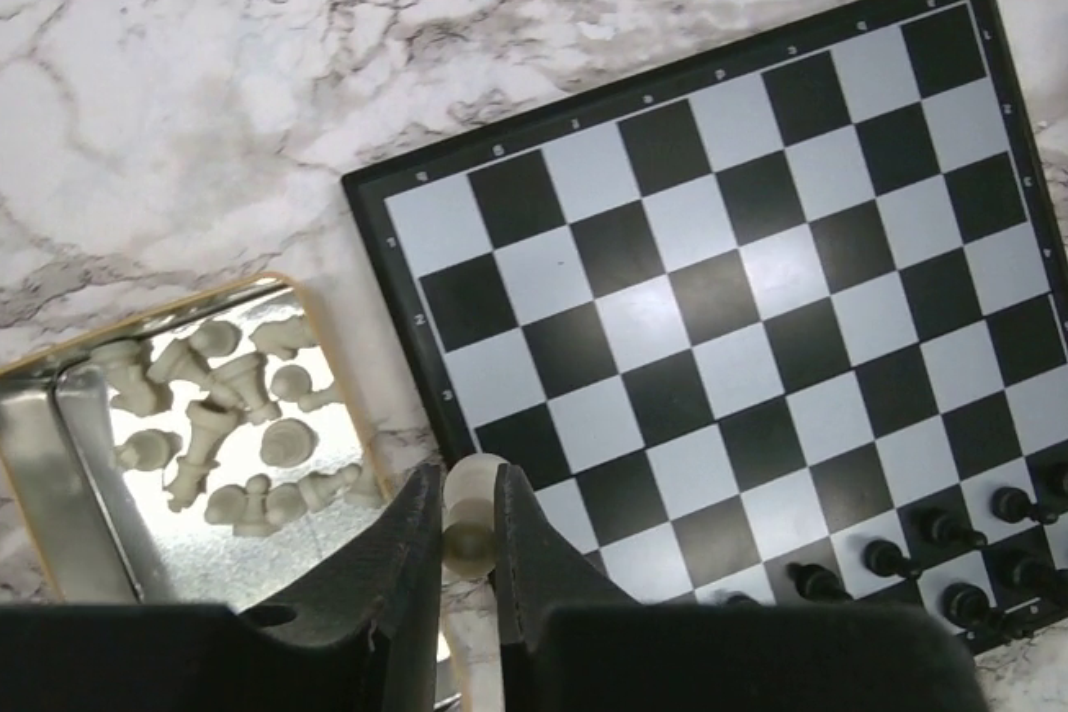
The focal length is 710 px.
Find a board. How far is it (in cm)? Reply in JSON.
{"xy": [722, 267], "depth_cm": 28.9}
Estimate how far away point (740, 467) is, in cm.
29.5
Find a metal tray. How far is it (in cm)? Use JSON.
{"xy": [125, 552], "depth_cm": 28.7}
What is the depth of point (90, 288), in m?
0.283
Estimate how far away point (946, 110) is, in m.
0.293
